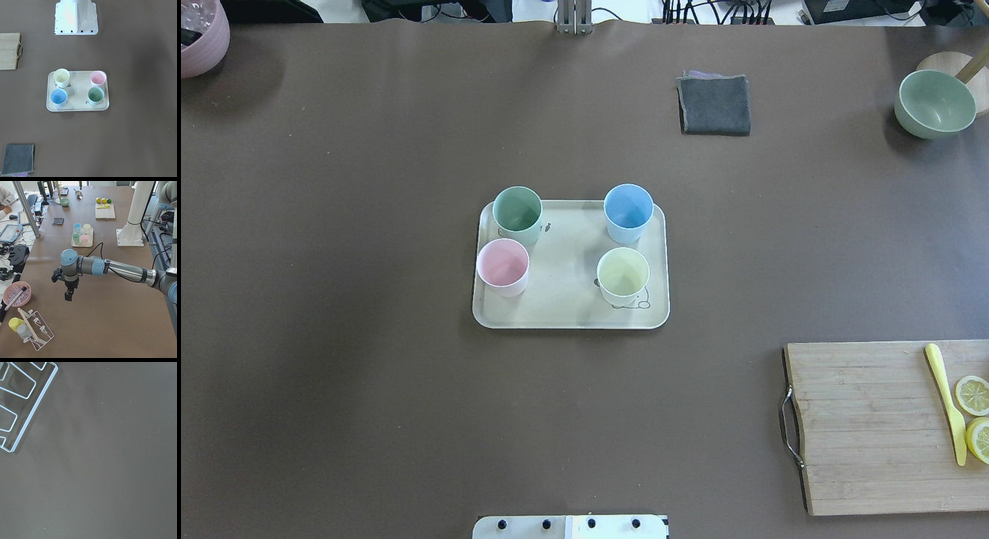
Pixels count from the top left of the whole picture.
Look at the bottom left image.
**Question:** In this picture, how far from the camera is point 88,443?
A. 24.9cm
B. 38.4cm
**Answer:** B

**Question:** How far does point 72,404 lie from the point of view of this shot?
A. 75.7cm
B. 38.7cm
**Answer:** B

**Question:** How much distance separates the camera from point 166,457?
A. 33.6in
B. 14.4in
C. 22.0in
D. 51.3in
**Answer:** B

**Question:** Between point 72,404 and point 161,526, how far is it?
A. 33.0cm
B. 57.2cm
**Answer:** A

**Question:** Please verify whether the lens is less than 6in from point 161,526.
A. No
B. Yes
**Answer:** A

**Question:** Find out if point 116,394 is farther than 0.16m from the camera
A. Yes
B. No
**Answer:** A

